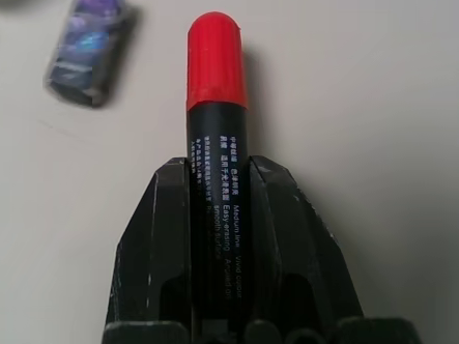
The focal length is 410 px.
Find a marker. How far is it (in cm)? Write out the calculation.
Position in the image: (218, 155)
Edges: (192, 173), (248, 172)
Size in the image = √((248 − 192)² + (173 − 172)²) = 56 px
Actual size ≈ 1.5 cm
Distance from the camera = focal length × actual size ÷ size in the image = 410 × 1.5 ÷ 56 = 11.0 cm
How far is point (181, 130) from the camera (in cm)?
13.7
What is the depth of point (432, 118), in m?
0.13
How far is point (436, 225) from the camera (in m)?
0.12
